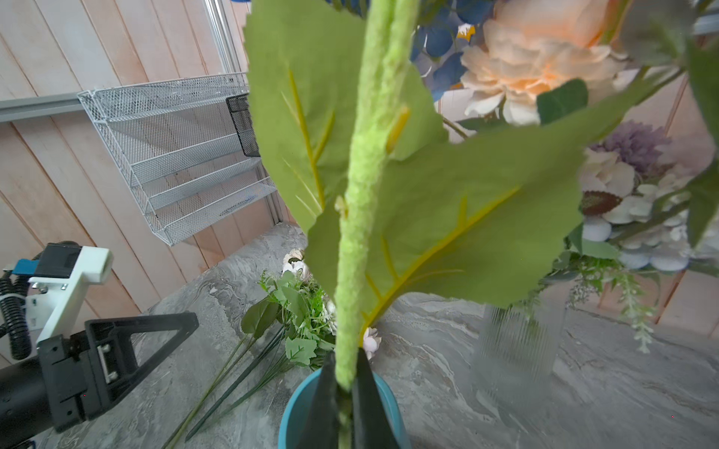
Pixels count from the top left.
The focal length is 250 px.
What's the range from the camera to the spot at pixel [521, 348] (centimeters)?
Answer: Roughly 28.4 cm.
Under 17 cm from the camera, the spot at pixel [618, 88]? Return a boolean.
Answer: True
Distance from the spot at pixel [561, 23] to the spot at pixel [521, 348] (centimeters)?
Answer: Roughly 30.5 cm.
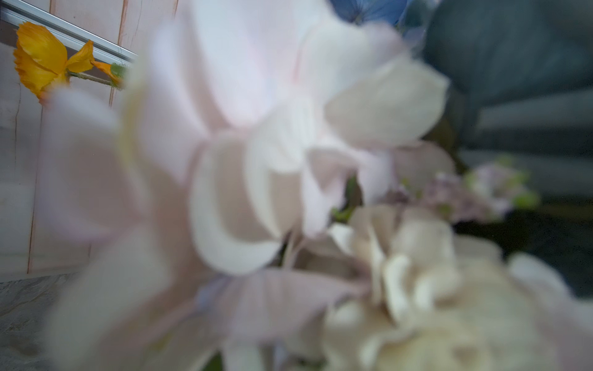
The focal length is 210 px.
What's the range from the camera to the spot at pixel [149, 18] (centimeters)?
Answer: Roughly 36.0 cm.
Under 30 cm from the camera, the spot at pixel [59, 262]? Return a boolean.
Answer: False
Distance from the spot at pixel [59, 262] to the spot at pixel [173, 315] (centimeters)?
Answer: Roughly 54.2 cm.
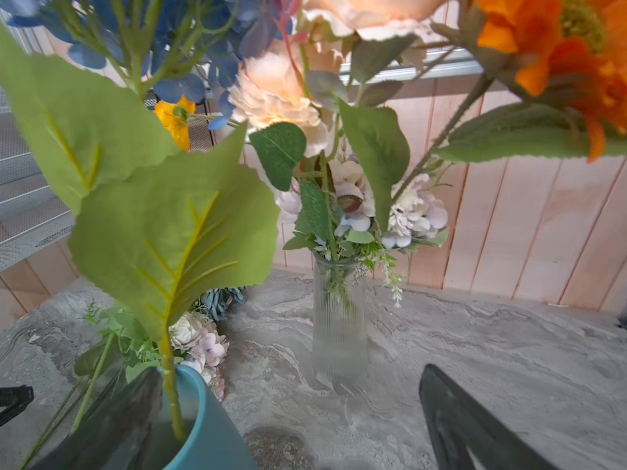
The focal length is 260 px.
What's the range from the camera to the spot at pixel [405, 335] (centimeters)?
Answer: Roughly 46.1 cm.
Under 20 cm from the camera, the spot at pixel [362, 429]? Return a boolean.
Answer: False
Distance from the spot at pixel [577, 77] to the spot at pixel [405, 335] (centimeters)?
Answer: Roughly 42.1 cm.
